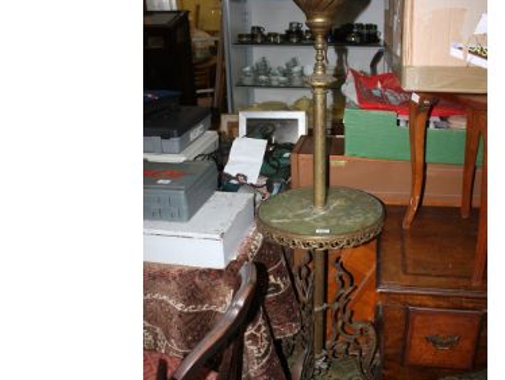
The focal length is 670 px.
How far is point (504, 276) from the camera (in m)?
1.125
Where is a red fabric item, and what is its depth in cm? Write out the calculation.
Location: (393, 96)
Edge pixels: (349, 75), (462, 114)
Size in the image = sqrt((462 - 349)**2 + (114 - 75)**2) = 120 px
True size ~ 41.3 cm
Depth = focal length * true size / size in the image = 670 * 41.3 / 120 = 230.6 cm
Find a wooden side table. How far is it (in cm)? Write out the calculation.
Location: (469, 164)
Edge pixels: (439, 93), (475, 286)
Size in the image = sqrt((475 - 439)**2 + (286 - 93)**2) = 196 px
True size ~ 59.0 cm
Depth = focal length * true size / size in the image = 670 * 59.0 / 196 = 201.7 cm
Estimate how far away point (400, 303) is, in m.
1.892
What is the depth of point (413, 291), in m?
1.869
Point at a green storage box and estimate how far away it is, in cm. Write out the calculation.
Location: (399, 141)
Edge pixels: (344, 130), (481, 153)
Size in the image = sqrt((481 - 344)**2 + (153 - 130)**2) = 139 px
True size ~ 46.4 cm
Depth = focal length * true size / size in the image = 670 * 46.4 / 139 = 223.7 cm
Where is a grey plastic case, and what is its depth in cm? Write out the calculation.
Location: (177, 188)
Edge pixels: (143, 202), (216, 172)
Size in the image = sqrt((216 - 143)**2 + (202 - 172)**2) = 79 px
True size ~ 22.9 cm
Depth = focal length * true size / size in the image = 670 * 22.9 / 79 = 194.2 cm
